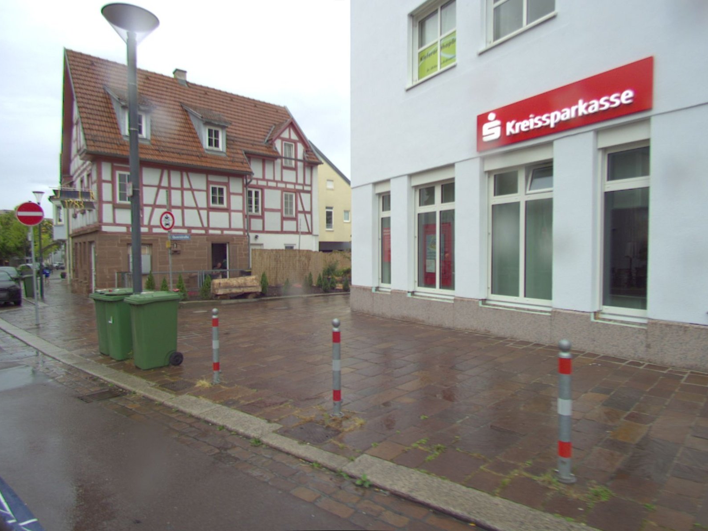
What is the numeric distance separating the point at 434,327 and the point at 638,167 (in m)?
4.53

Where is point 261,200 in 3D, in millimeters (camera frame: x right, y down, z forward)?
(-4870, -3308, 23001)

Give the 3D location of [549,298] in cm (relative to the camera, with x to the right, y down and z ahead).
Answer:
(322, 53, 738)

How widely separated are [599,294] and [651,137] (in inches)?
86.4

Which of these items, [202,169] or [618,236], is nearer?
[618,236]

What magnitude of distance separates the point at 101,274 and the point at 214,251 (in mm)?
6682

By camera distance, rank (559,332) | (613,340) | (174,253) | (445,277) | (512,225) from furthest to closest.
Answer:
1. (174,253)
2. (445,277)
3. (512,225)
4. (559,332)
5. (613,340)

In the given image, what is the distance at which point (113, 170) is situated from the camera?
1701 centimetres

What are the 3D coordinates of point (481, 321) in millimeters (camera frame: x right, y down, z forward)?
(2357, 1006, 8280)

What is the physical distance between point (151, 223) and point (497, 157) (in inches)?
586

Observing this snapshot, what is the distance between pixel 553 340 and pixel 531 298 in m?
0.87

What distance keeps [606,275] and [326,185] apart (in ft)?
109

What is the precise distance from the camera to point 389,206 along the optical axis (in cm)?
1153

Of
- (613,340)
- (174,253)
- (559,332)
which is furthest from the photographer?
(174,253)

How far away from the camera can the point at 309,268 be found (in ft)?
72.6

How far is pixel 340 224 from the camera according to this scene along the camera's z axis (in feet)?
129

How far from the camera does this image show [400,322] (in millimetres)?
10203

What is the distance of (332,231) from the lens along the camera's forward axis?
3871cm

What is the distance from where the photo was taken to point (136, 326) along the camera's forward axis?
6.17 m

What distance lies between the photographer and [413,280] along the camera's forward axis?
1017 centimetres

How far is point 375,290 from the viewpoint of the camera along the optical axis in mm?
11219

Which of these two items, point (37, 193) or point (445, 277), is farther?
point (37, 193)

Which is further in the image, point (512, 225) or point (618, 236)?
point (512, 225)
